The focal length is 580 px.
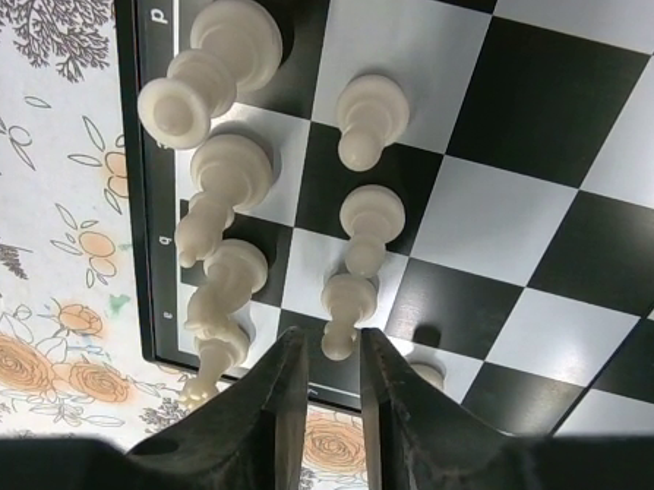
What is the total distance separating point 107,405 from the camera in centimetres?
25.9

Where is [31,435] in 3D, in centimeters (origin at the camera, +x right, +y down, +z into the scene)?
(-15.1, 9.7, 29.0)

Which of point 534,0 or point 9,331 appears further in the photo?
point 9,331

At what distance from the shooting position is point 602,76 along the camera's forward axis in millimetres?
114

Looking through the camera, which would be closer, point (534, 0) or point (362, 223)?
point (534, 0)

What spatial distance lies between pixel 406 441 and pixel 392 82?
0.244 ft

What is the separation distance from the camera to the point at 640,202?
129mm

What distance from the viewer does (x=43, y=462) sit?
0.033 metres

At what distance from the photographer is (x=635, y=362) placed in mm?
159

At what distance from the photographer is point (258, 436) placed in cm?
8.6

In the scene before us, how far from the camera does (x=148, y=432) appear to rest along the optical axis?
0.266 metres

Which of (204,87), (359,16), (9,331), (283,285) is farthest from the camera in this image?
(9,331)

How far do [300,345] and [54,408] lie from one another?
0.615 ft

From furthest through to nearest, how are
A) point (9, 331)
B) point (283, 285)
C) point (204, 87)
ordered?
point (9, 331)
point (283, 285)
point (204, 87)

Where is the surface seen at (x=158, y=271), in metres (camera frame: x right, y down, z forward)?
(-0.051, 0.008, 0.174)

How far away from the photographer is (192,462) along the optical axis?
6.5 cm

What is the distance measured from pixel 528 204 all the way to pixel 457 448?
0.257ft

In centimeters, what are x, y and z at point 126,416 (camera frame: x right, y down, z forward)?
(-9.2, 7.9, 26.1)

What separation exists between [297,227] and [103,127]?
0.064 m

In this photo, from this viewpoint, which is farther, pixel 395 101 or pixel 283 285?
pixel 283 285

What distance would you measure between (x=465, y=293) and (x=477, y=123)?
0.050 m

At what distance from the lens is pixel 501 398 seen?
179mm

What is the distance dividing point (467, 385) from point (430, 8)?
11.4 cm
